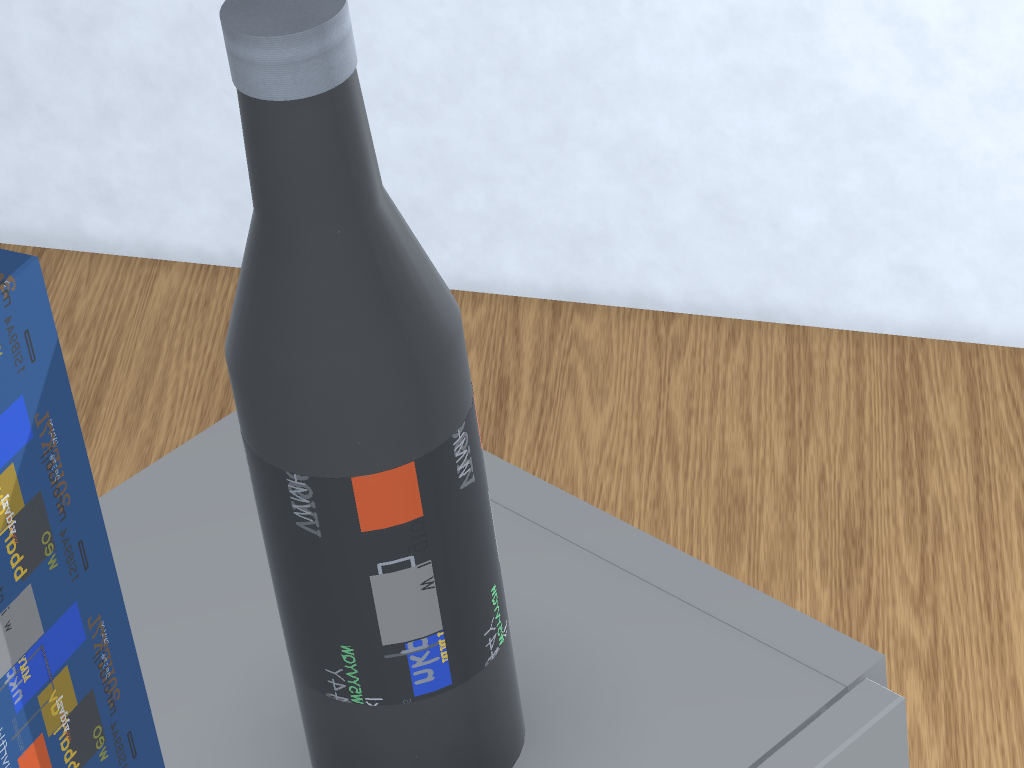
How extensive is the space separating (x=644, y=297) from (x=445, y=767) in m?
3.022

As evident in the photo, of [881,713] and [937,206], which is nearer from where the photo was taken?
[881,713]

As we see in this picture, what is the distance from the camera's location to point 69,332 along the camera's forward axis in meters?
3.941

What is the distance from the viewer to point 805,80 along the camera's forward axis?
3.546 m

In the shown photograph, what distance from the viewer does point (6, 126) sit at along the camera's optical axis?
4014 millimetres

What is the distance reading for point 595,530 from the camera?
90.6 cm

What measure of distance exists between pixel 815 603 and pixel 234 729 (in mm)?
2508

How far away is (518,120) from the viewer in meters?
3.722

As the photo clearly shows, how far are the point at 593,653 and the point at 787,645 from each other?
5.5 cm

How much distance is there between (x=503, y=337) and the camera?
3813mm

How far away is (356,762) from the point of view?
80.8cm

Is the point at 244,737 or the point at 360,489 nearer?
the point at 360,489

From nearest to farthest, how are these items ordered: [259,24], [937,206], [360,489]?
[259,24] < [360,489] < [937,206]

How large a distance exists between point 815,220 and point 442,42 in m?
0.502

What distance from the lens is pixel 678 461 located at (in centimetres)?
356.1

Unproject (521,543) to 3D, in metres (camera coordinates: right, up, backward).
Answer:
(0.003, -0.048, -0.906)

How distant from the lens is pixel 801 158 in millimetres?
3612

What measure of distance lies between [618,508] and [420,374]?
108.99 inches

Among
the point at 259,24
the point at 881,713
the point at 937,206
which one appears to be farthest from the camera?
the point at 937,206

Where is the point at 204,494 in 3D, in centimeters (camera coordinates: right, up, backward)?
(-9.6, -3.4, -94.4)

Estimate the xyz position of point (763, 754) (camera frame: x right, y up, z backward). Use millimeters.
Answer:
(68, -100, -818)

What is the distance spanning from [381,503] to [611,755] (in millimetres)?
117
